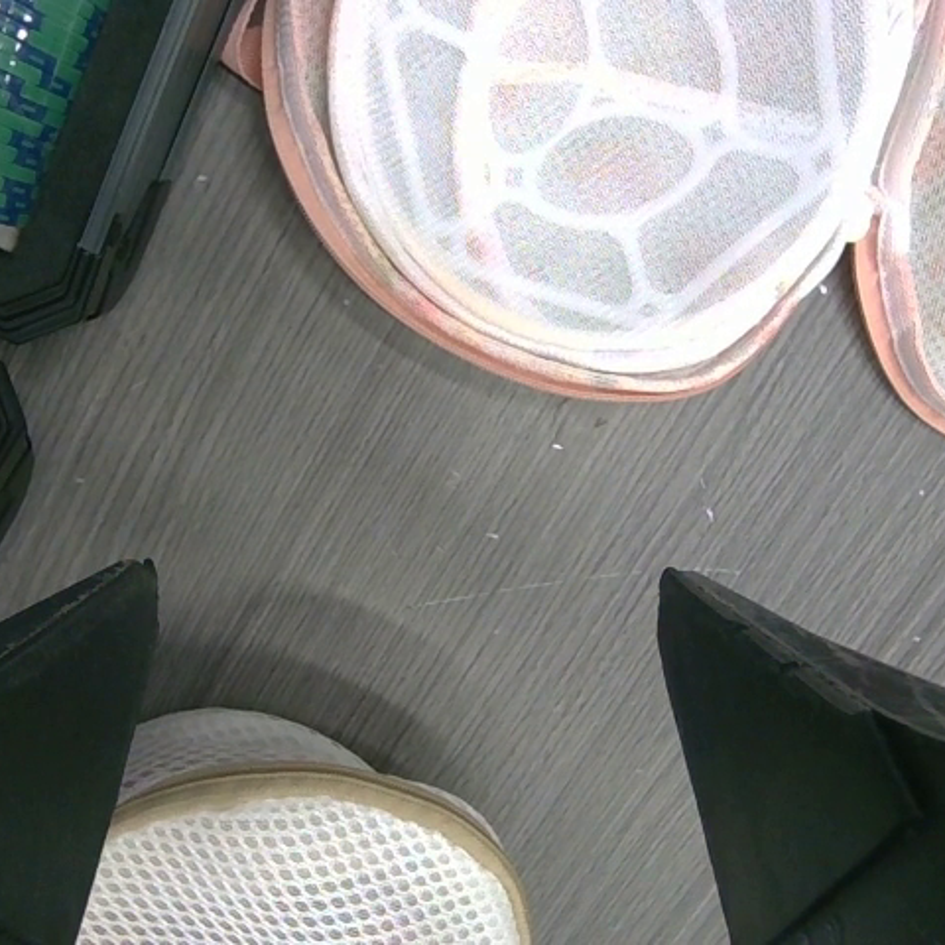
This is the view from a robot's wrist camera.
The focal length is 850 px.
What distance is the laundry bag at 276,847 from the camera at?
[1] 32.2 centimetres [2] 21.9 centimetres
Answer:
2
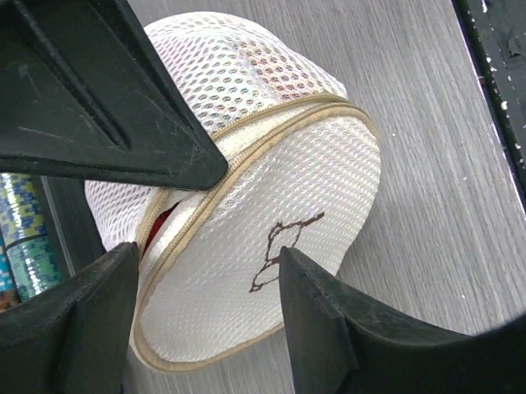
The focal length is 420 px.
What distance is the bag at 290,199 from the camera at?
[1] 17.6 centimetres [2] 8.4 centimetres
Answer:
1
